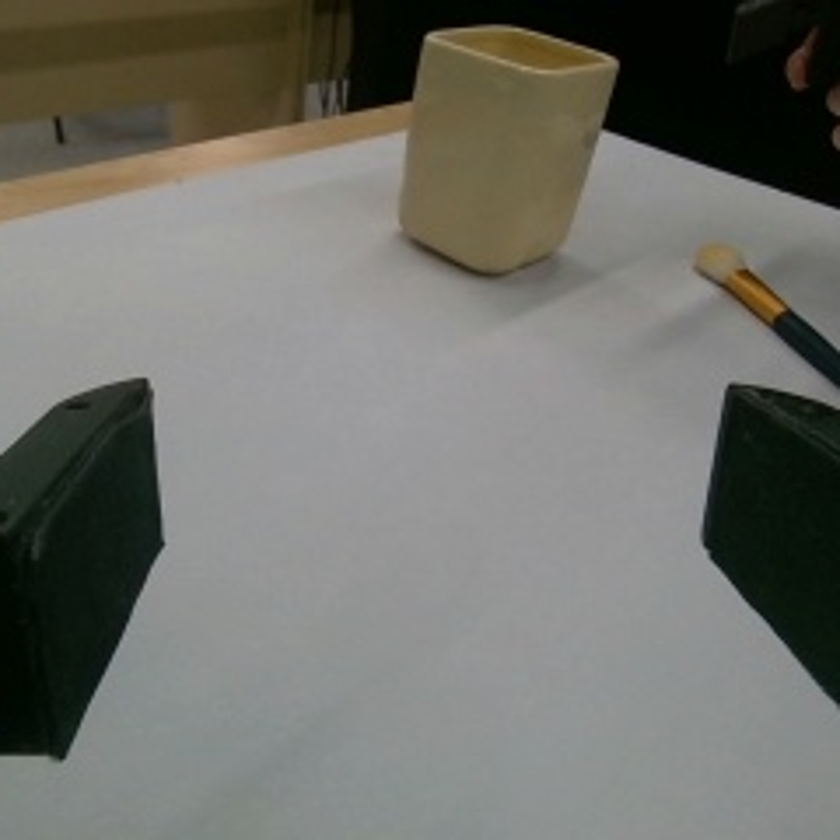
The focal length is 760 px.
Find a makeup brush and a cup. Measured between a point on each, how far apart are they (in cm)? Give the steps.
Makeup brush: pixel (719, 264), depth: about 44.5 cm
Cup: pixel (512, 89), depth: about 36.1 cm
Difference across the image: about 15.5 cm
Depth difference = 44.5 - 36.1 = 8.4 cm
Distance = sqrt(difference across the image^2 + depth difference^2) = sqrt(15.5^2 + 8.4^2) = 17.6 cm
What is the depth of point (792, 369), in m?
0.380
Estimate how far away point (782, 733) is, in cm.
21.7
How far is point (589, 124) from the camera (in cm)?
38.9
